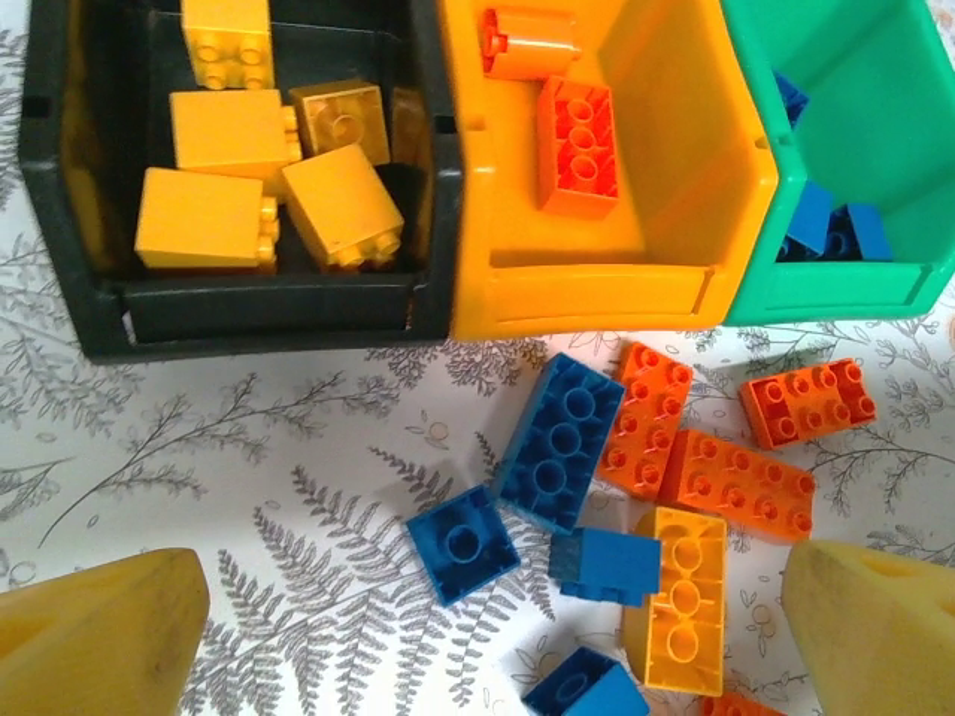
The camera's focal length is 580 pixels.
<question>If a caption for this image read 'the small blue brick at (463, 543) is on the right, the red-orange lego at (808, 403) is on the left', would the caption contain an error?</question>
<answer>yes</answer>
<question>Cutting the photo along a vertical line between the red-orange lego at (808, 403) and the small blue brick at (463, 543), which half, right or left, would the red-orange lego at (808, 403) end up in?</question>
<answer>right</answer>
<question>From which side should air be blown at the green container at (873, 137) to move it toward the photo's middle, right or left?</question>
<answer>right</answer>
